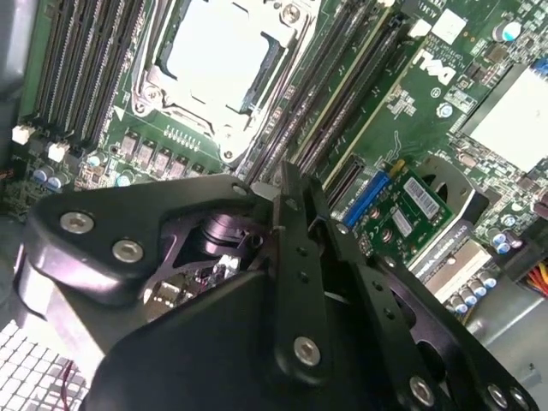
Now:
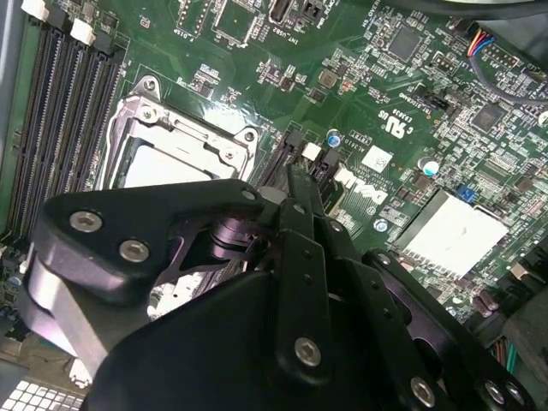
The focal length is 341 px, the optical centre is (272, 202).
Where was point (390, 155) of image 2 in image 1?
[464, 21]
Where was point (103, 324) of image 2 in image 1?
on the gripper
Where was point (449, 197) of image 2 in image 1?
[526, 69]
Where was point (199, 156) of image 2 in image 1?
[257, 16]
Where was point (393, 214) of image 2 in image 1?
[459, 97]
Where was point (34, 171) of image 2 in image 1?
[69, 38]
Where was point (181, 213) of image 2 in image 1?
on the gripper
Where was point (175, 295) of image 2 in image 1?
hidden
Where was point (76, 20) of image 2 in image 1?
out of view
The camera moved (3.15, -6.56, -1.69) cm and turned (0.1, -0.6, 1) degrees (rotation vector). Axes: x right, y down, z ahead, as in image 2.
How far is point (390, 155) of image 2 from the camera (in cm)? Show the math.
In image 1: (464, 21)
Lens distortion: small
With the camera's turn undone = (464, 21) rotated by (-0.1, 0.6, -1) degrees = (465, 17)
Parallax in y = 17 - 155 = -138 px
Pixels from centre = 17 - 202 = -185 px
Depth = (focal length · move down - pixels from centre · move ahead) / parallax = (341 · (-6.56) - (-185) · (-1.69)) / (-138) = (-2236.96 - 312.65) / (-138) = -2549.61 / (-138) = 18.5 cm
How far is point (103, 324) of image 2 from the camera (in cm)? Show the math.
In image 1: it moves with the camera, so can't triangulate
Estimated depth ≈ 6.5 cm
